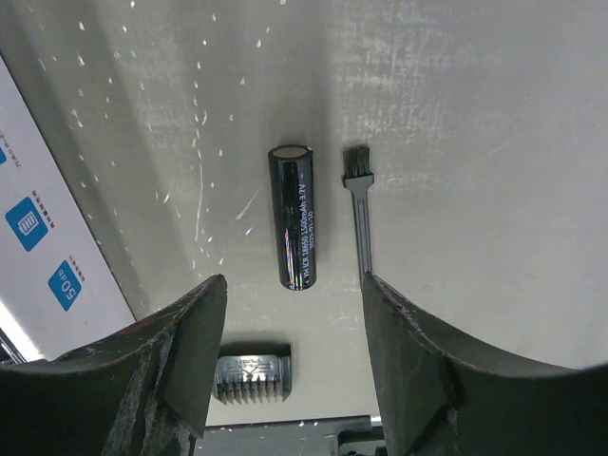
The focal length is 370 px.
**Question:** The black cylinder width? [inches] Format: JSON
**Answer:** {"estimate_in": 0.7}

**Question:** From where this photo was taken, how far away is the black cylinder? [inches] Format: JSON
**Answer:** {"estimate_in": 5.6}

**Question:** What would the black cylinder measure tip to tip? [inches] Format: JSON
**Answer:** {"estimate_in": 2.6}

